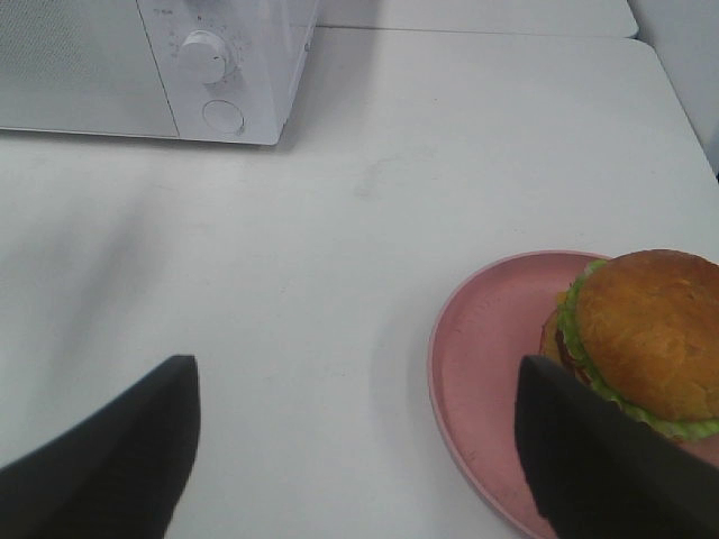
From the fingertips, the distance to the round pink plate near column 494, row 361 comes to 28.1cm.
From the end effector fingertips to the burger it is 27.5cm.
